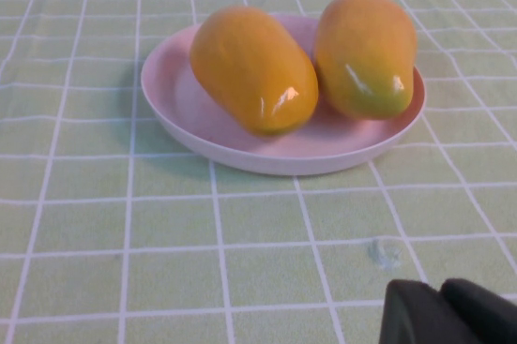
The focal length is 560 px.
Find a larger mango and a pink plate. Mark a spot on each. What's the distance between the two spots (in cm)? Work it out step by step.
Larger mango: at (249, 64), depth: about 33.0 cm
Pink plate: at (334, 142), depth: about 35.5 cm
Difference across the image: about 7.0 cm
Depth difference = 35.5 - 33.0 = 2.5 cm
Total distance = sqrt(difference across the image^2 + depth difference^2) = sqrt(7.0^2 + 2.5^2) = 7.4 cm
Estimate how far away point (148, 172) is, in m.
0.335
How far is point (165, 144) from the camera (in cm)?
35.7
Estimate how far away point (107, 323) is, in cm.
25.5
